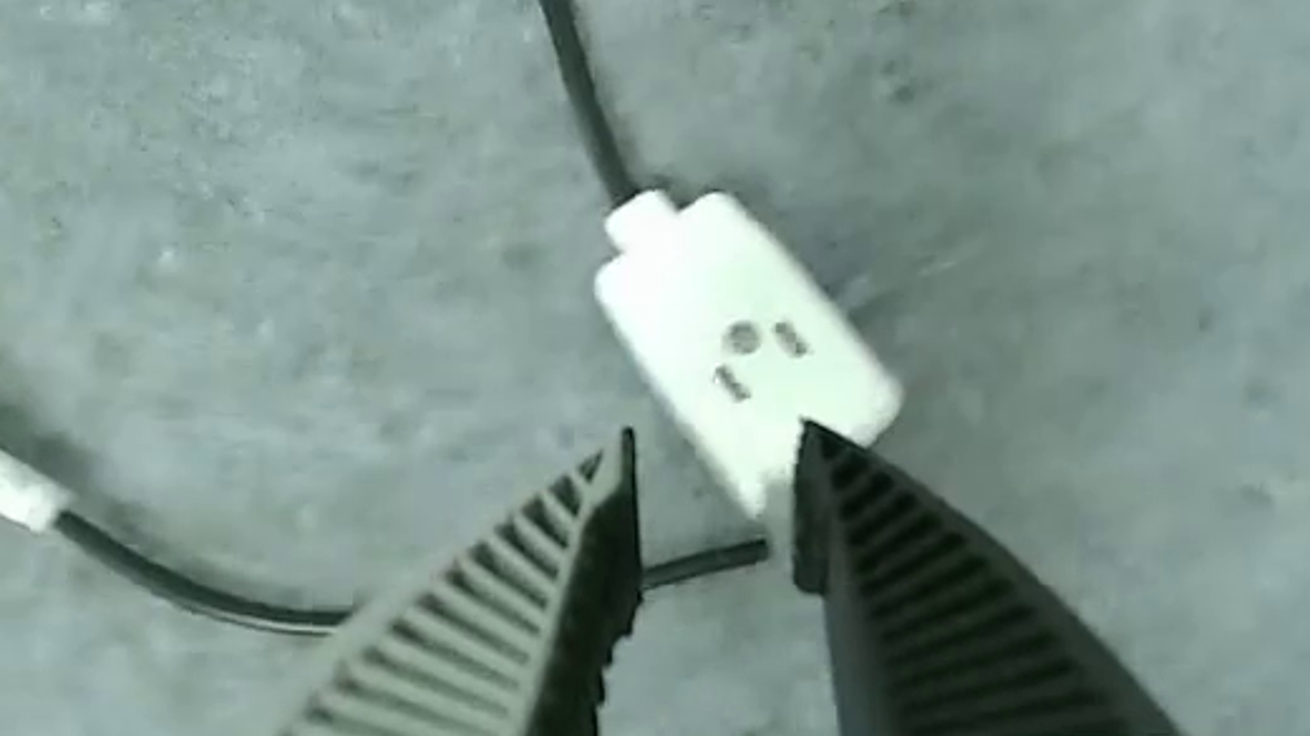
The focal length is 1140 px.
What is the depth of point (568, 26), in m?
0.185
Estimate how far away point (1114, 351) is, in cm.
17.5
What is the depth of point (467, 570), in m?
0.102
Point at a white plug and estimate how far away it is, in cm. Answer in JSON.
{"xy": [741, 344], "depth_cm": 17.0}
